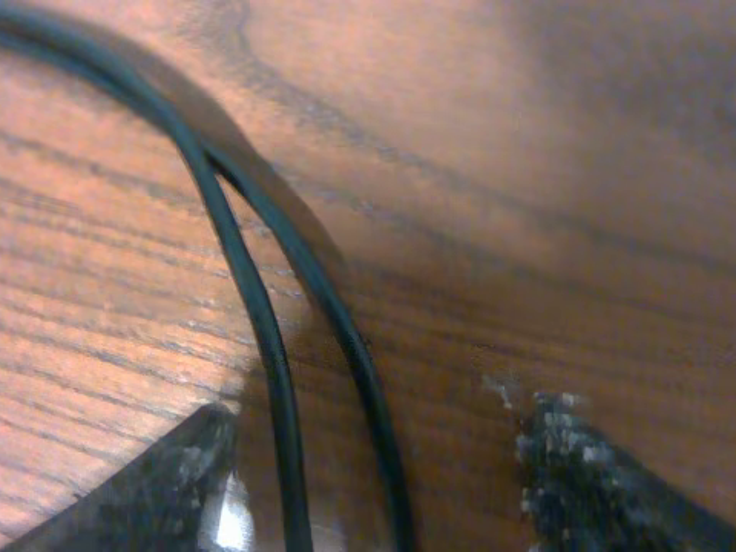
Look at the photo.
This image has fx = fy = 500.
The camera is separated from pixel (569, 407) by 9.7 centimetres.
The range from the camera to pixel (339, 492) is 10.0 centimetres.
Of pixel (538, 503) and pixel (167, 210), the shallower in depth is pixel (538, 503).
